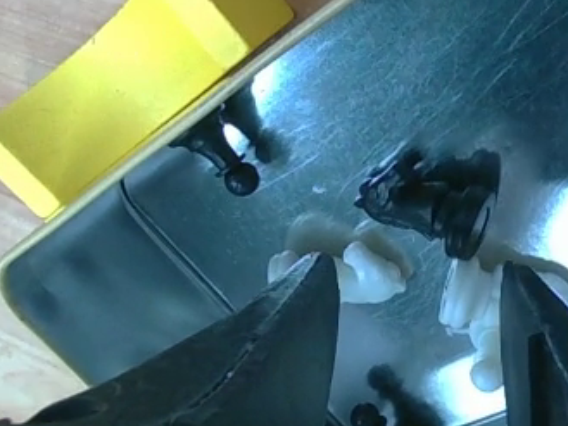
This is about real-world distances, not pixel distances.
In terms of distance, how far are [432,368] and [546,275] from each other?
0.05 m

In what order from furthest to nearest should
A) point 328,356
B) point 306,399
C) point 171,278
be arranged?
point 171,278 → point 328,356 → point 306,399

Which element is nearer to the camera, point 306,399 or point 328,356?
point 306,399

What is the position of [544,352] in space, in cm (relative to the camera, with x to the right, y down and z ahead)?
(3.3, 1.8, 9.1)

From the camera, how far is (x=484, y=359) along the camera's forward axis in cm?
18.7

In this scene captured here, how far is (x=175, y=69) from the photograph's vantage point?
171mm

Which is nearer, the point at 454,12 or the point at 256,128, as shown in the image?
the point at 454,12

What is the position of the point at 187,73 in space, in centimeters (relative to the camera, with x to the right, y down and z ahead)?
(-2.0, -3.1, 16.9)

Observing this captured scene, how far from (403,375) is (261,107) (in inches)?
3.28

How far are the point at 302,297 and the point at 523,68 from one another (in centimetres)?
7.0

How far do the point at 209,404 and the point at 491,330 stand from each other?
0.11m

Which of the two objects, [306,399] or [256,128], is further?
[256,128]

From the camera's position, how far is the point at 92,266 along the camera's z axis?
187 mm

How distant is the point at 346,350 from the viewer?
0.21 m

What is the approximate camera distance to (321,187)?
0.610 feet

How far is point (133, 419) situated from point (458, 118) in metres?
0.11

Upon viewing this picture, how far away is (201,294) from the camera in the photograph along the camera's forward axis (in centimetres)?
21.5

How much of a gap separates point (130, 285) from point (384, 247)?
63mm

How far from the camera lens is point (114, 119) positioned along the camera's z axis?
0.604 ft

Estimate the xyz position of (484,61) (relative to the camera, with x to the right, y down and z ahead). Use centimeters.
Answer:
(4.3, -3.3, 15.3)

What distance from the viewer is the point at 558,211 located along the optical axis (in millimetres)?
164

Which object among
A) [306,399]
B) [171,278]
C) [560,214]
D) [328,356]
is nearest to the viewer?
[306,399]

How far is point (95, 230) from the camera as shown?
19.2cm
